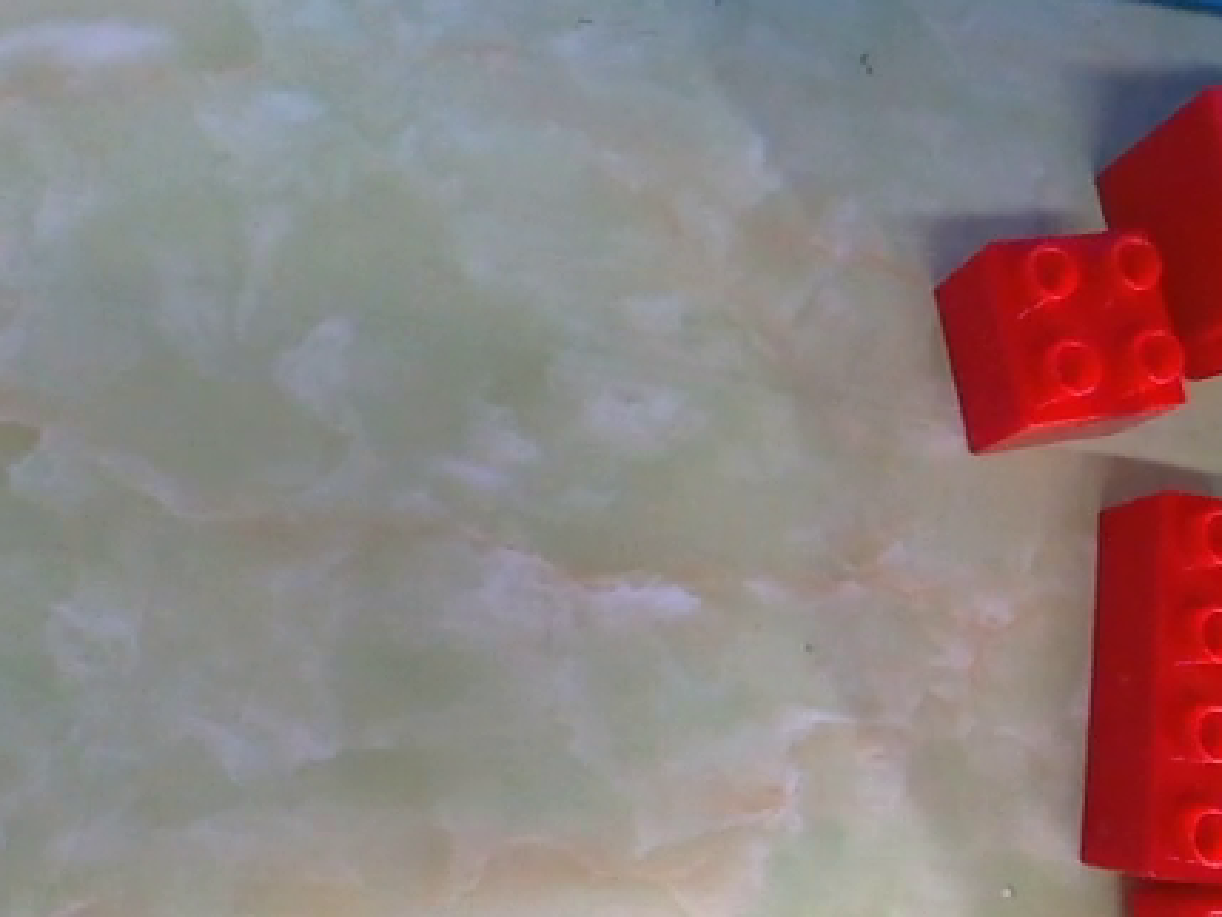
**Of the two upright gridlines in a rule-of-thirds overlay, which one, left or right, is more distant from the red lego at x=1061, y=343?
A. right B. left**
B.

**Which side edge, right or left, could the red lego at x=1061, y=343 reach with the shorter sideways trip?
A. right B. left**
A.

